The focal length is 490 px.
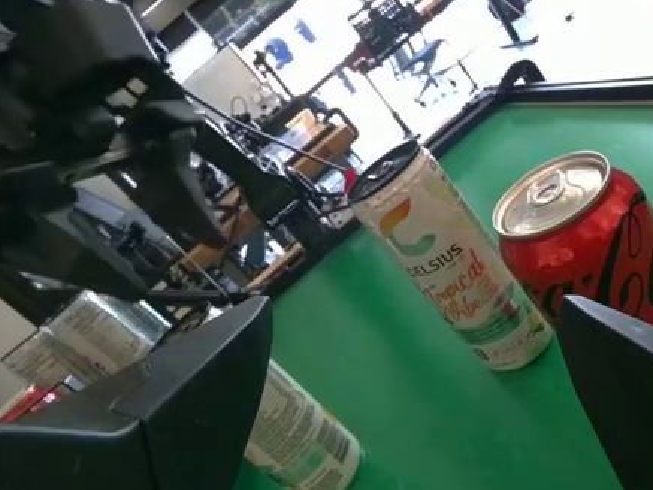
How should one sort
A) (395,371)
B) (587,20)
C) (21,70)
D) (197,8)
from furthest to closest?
(197,8) → (587,20) → (395,371) → (21,70)

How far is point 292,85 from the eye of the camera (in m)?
3.671

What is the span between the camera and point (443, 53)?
358.0 centimetres

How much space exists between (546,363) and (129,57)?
30.1cm

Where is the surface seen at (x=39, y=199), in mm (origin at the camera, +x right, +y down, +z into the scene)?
(-128, -21, 234)

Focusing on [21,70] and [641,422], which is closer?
[641,422]

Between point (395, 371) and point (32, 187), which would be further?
point (395, 371)

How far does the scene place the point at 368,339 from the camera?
19.17 inches

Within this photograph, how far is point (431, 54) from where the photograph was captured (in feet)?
11.739

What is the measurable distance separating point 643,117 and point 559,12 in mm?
3729

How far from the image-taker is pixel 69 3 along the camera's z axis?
24.4cm

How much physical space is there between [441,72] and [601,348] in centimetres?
384.7

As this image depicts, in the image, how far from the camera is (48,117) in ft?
0.846

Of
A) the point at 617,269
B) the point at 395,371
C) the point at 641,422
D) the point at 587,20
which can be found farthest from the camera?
the point at 587,20

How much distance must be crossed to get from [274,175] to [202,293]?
0.232 m

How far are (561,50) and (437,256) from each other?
3481 mm

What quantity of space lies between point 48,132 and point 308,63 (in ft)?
11.889

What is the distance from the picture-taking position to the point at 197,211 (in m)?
0.324

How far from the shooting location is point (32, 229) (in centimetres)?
24.6

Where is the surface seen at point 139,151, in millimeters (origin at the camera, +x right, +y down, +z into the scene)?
(-116, -59, 319)

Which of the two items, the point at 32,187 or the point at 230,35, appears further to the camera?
the point at 230,35

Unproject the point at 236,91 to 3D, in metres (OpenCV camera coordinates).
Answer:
(-0.632, -1.103, 3.587)

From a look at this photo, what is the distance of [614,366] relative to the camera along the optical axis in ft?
0.263
